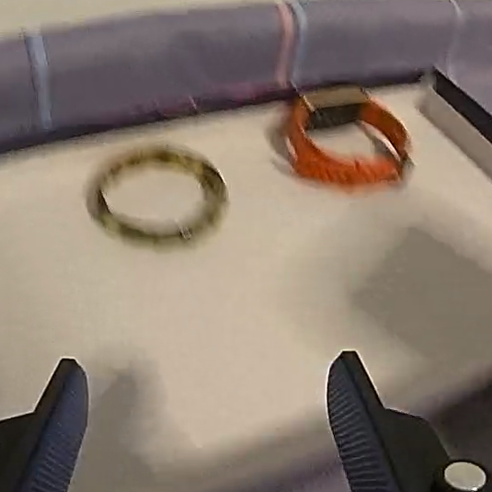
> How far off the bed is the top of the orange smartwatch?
2.2 cm
